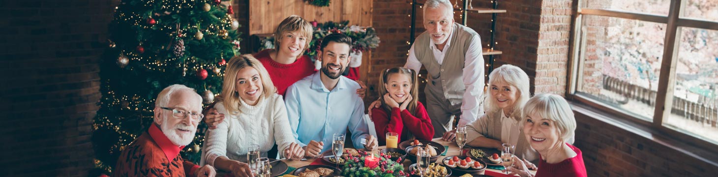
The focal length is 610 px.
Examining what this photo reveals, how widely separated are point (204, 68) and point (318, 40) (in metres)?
1.53

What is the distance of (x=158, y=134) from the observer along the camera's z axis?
2523mm

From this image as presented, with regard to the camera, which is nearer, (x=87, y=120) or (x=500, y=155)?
(x=500, y=155)

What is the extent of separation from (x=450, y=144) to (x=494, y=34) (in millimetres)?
2237

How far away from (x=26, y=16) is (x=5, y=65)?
410mm

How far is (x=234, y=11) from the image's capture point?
574 centimetres

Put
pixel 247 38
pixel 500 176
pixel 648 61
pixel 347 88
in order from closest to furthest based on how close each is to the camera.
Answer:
1. pixel 500 176
2. pixel 347 88
3. pixel 648 61
4. pixel 247 38

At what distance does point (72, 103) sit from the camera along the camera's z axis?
5.01 m

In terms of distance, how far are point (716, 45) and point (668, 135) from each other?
0.72 metres

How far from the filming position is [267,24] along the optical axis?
5.82 meters

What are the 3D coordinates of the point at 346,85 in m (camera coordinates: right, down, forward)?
(-0.07, -0.02, 3.76)

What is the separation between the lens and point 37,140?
16.1ft

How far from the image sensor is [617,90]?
4.79m

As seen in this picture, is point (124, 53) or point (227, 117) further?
point (124, 53)

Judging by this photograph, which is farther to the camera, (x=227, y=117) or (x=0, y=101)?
(x=0, y=101)

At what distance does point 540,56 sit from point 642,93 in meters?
0.83

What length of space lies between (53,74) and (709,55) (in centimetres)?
485

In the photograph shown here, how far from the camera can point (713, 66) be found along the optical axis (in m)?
4.07

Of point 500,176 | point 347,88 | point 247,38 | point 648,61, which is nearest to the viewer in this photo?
point 500,176

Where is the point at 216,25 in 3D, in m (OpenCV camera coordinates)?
(-0.99, -0.44, 4.24)

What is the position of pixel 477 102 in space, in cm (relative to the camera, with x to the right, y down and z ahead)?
(77, 9, 396)

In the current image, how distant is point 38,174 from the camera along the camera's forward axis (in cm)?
498

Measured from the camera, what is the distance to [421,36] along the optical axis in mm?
4309
